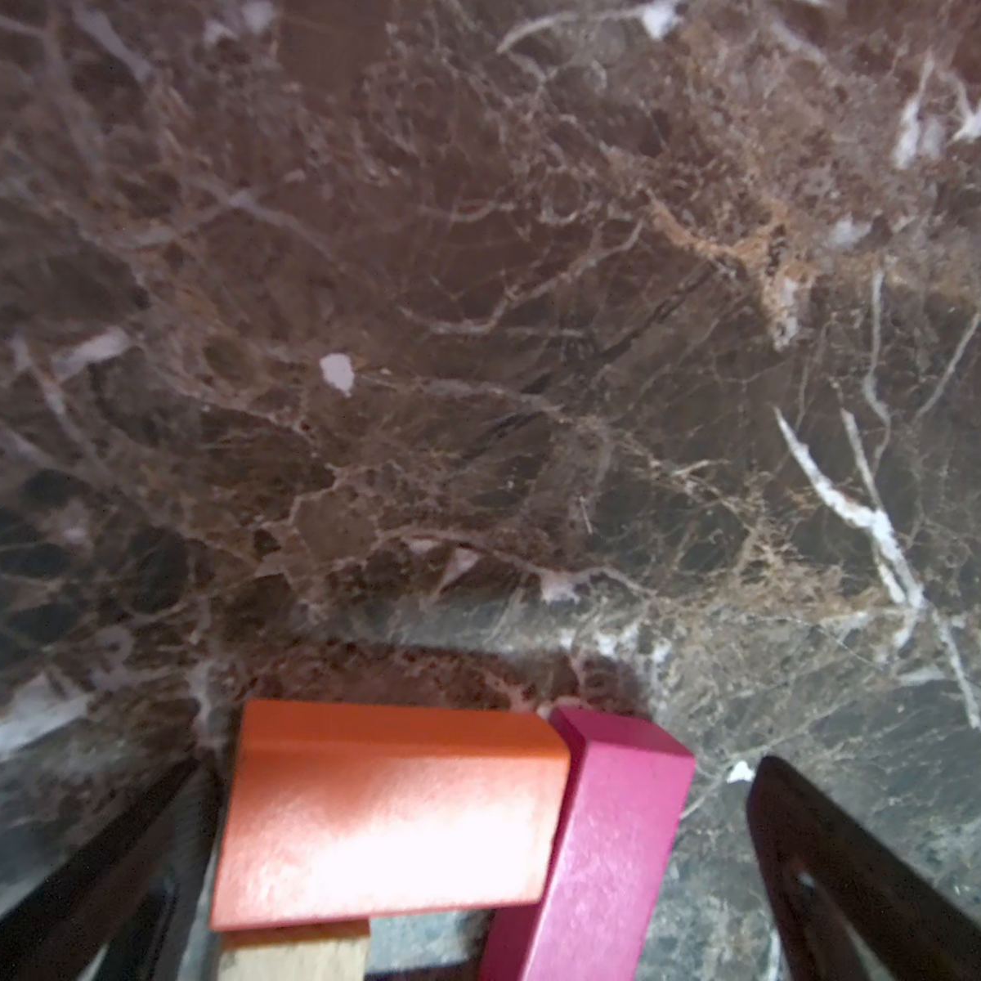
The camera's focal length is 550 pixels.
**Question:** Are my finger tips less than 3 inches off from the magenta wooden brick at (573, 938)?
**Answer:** Yes.

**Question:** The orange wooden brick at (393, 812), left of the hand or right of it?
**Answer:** Left.

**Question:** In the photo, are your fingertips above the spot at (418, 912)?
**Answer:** Yes.

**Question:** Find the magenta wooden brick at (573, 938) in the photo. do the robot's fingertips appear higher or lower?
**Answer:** Higher.

